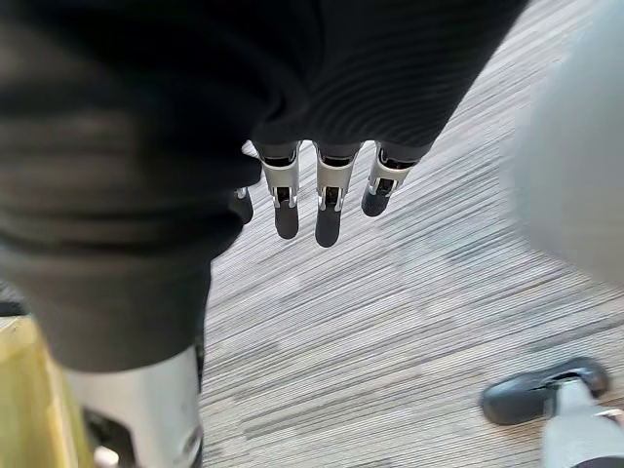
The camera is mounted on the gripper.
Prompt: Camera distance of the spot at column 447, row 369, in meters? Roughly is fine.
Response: 0.52 m.

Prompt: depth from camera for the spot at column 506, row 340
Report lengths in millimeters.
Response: 484 mm.

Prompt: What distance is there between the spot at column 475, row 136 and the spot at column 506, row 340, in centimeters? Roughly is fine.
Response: 36 cm.

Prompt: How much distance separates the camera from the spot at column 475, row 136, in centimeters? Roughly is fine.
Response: 53 cm.

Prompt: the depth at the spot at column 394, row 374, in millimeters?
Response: 551 mm.

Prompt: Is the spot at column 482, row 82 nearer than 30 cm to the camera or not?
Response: No.

